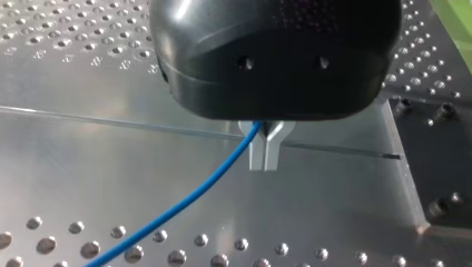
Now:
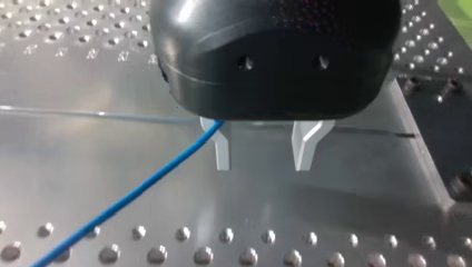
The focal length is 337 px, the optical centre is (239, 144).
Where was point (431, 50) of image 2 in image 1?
[430, 73]
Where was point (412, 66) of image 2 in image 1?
[408, 88]
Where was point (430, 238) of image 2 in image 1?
[401, 259]
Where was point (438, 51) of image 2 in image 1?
[436, 74]
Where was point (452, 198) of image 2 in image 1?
[428, 221]
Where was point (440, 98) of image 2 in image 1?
[430, 122]
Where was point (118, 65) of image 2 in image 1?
[122, 73]
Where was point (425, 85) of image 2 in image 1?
[417, 108]
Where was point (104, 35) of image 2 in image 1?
[109, 43]
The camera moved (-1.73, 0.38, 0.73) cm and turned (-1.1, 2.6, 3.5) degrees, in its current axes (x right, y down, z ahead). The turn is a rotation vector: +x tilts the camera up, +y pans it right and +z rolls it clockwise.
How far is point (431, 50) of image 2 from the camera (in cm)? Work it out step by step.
Match in image 1: (430, 73)
Lens distortion: small
With the camera's turn undone = (430, 73) rotated by (1.1, -2.6, -3.5) degrees = (406, 57)
Disparity in x = 406 - 431 = -25 px
Pixels from centre = 406 - 239 = 167 px
Depth = (focal length · move right - pixels from centre · move ahead) / disparity = (337 · (-1.73) - 167 · 0.73) / (-25) = (-583.01 - 121.91) / (-25) = -704.92 / (-25) = 28.2 cm
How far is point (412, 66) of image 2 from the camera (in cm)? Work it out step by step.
Match in image 1: (408, 88)
Lens distortion: small
With the camera's turn undone = (408, 88) rotated by (1.1, -2.6, -3.5) degrees = (386, 73)
Disparity in x = 386 - 412 = -26 px
Pixels from centre = 386 - 239 = 147 px
Depth = (focal length · move right - pixels from centre · move ahead) / disparity = (337 · (-1.73) - 147 · 0.73) / (-26) = (-583.01 - 107.31) / (-26) = -690.32 / (-26) = 26.6 cm
